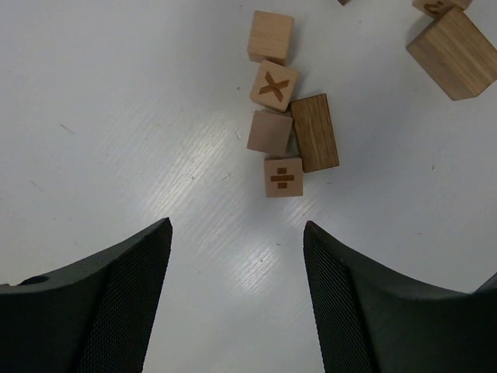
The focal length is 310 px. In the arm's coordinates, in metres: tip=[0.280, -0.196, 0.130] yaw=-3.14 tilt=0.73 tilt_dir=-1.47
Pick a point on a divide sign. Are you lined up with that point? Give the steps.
Divide sign: at (283, 176)
Spot straight below the gripper: (254, 186)
Gap right in the picture ≈ 0.025 m
Gap up in the picture ≈ 0.014 m
Picture right, in the arm's axes = (cos(yaw), sin(yaw)) = (cos(-3.14), sin(-3.14)) = (-1.000, -0.002)
Picture up, in the arm's axes = (-sin(yaw), cos(yaw)) = (0.002, -1.000)
Move = gap right · picture right + gap up · picture up = 0.025 · (-1.000, -0.002) + 0.014 · (0.002, -1.000) = (-0.025, -0.014) m
New position = tip + move = (0.280, -0.196) + (-0.025, -0.014) = (0.255, -0.210) m
Distance to move = √((-0.025)² + (-0.014)²) = 0.029 m
Lined up (within 0.02 m)? 0.029 ≥ 0.02, so no
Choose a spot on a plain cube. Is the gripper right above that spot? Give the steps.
Plain cube: at (269, 132)
Spot straight below the gripper: (254, 186)
Gap right in the picture ≈ 0.013 m
Gap up in the picture ≈ 0.047 m
Picture right, in the arm's axes = (cos(yaw), sin(yaw)) = (cos(-3.14), sin(-3.14)) = (-1.000, -0.002)
Picture up, in the arm's axes = (-sin(yaw), cos(yaw)) = (0.002, -1.000)
Move = gap right · picture right + gap up · picture up = 0.013 · (-1.000, -0.002) + 0.047 · (0.002, -1.000) = (-0.013, -0.047) m
New position = tip + move = (0.280, -0.196) + (-0.013, -0.047) = (0.267, -0.243) m
Distance to move = √((-0.013)² + (-0.047)²) = 0.049 m
Lined up (within 0.02 m)? 0.049 ≥ 0.02, so no
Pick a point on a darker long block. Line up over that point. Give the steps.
Darker long block: at (314, 132)
Spot straight below the gripper: (254, 186)
Gap right in the picture ≈ 0.049 m
Gap up in the picture ≈ 0.048 m
Picture right, in the arm's axes = (cos(yaw), sin(yaw)) = (cos(-3.14), sin(-3.14)) = (-1.000, -0.002)
Picture up, in the arm's axes = (-sin(yaw), cos(yaw)) = (0.002, -1.000)
Move = gap right · picture right + gap up · picture up = 0.049 · (-1.000, -0.002) + 0.048 · (0.002, -1.000) = (-0.049, -0.048) m
New position = tip + move = (0.280, -0.196) + (-0.049, -0.048) = (0.231, -0.244) m
Distance to move = √((-0.049)² + (-0.048)²) = 0.069 m
Already lined up (within 0.02 m)? 0.069 ≥ 0.02, so no
